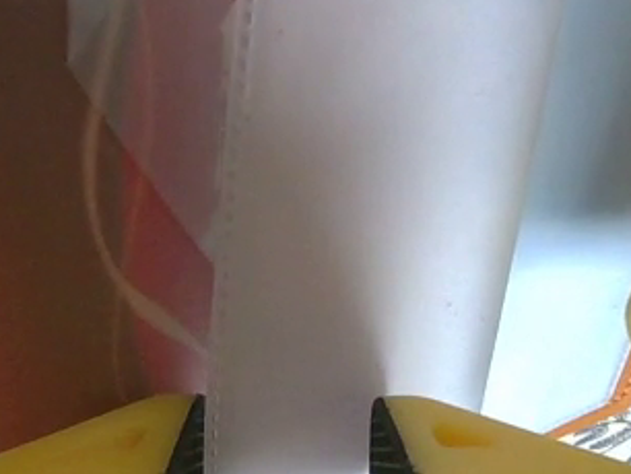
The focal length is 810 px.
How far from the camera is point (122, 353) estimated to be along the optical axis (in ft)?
0.300

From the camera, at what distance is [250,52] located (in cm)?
8.2

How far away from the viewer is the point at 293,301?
0.320ft

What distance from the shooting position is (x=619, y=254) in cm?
14.0

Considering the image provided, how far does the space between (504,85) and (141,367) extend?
56mm

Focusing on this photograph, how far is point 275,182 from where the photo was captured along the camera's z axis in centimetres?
9.0

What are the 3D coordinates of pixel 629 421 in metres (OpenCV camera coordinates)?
(0.071, 0.041, 0.192)

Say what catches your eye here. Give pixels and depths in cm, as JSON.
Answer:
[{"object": "red credit card", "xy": [13, 200], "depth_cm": 7.8}]

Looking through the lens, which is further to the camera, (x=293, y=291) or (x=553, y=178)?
(x=553, y=178)

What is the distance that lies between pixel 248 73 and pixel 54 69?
0.065 feet

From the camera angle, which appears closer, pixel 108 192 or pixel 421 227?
pixel 108 192

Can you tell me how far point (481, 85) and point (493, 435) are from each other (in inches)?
1.63

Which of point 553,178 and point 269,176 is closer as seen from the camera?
point 269,176

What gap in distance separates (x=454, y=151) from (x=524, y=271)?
1.33 inches

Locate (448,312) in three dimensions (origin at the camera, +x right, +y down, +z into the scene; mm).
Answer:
(18, 10, 112)

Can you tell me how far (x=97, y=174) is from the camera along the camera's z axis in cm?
8.1

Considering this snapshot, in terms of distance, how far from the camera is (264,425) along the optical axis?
0.103 m

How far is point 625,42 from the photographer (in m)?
0.113
